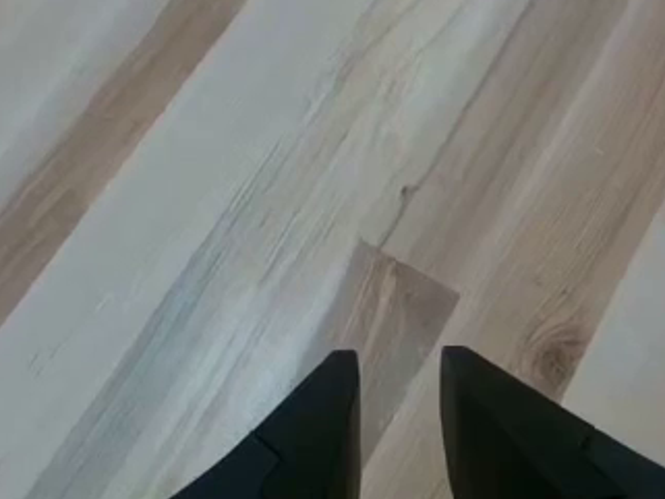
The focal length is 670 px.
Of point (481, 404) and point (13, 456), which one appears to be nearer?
point (481, 404)

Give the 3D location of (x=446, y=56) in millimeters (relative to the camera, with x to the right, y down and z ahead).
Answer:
(44, -74, 259)

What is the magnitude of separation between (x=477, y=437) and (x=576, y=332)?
0.497ft

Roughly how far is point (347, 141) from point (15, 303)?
0.433 feet

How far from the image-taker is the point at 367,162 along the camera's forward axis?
0.246 meters

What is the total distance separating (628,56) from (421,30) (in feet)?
0.260

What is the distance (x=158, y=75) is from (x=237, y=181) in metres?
0.057

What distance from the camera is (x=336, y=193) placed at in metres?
0.243

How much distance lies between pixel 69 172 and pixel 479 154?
152mm

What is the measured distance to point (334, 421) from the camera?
0.077 m

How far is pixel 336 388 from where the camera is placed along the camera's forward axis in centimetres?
8.8

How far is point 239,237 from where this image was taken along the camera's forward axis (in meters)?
0.240

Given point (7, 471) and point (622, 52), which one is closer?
point (7, 471)

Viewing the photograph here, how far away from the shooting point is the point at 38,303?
23.6 centimetres

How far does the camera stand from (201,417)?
8.66 inches

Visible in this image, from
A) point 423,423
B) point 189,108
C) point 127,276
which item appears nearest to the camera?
point 423,423

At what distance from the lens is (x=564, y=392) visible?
21.6cm

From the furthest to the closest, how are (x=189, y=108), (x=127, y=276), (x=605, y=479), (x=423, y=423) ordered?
(x=189, y=108)
(x=127, y=276)
(x=423, y=423)
(x=605, y=479)

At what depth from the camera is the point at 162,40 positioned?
10.56 inches

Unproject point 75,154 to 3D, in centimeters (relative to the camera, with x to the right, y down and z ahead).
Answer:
(-9.7, -3.6, 25.4)

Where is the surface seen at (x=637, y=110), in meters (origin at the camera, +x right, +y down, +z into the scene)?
(0.112, -0.051, 0.247)

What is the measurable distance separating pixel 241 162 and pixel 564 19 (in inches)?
5.40

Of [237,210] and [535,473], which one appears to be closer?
[535,473]
